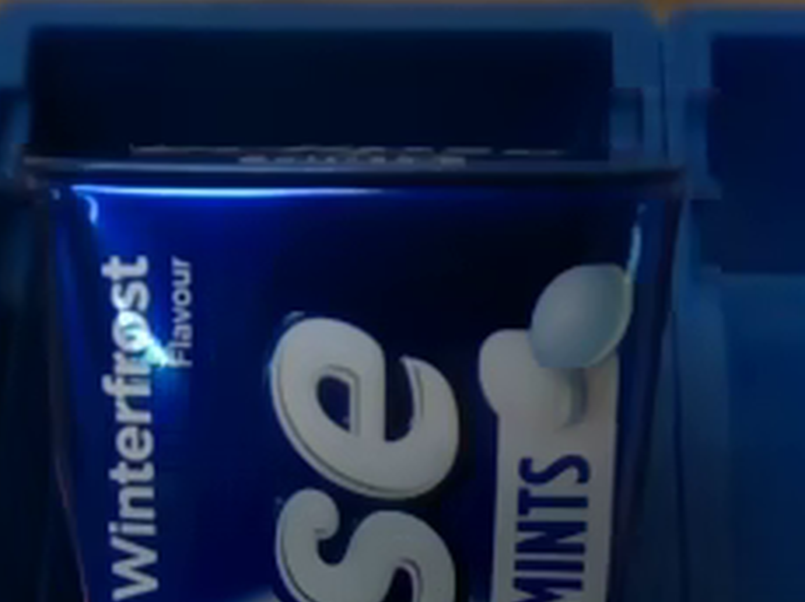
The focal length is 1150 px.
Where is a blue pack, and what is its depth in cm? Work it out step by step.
Position in the image: (358, 341)
Edges: (85, 588), (610, 588)
Span in the image = 610 − 85 = 525 px
Actual span ≈ 3.3 cm
Depth = focal length × actual span / span in the image = 1150 × 3.3 / 525 = 7.2 cm
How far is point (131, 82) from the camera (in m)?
0.178
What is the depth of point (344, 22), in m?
0.169
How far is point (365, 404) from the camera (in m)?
0.068
